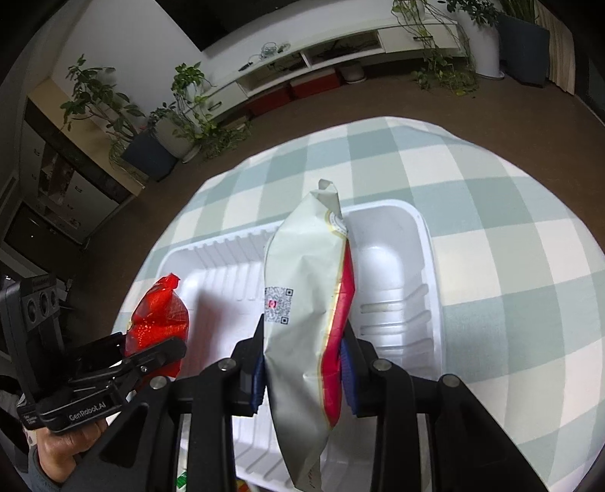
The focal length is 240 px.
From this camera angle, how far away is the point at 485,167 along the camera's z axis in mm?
159

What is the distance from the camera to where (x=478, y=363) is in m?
0.098

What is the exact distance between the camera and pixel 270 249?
119mm

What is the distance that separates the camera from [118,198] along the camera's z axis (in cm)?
234.9

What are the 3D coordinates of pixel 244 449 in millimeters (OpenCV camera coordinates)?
(-45, 151, 122)

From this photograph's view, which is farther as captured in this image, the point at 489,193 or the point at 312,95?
the point at 312,95

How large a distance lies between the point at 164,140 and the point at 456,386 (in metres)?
2.206

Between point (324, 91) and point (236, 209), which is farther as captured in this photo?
point (324, 91)

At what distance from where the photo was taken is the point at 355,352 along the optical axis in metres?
0.086

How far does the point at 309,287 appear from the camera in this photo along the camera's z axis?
10.2 cm

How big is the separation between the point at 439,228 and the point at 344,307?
110 mm

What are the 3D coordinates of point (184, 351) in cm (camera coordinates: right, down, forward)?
(-8.9, 7.7, 14.6)

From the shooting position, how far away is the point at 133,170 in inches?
83.06

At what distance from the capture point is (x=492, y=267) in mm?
122

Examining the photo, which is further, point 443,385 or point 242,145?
point 242,145

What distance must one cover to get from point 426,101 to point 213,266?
1309mm

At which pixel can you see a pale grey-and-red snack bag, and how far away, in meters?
[306, 302], 0.099 meters

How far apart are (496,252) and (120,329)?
18.90 inches
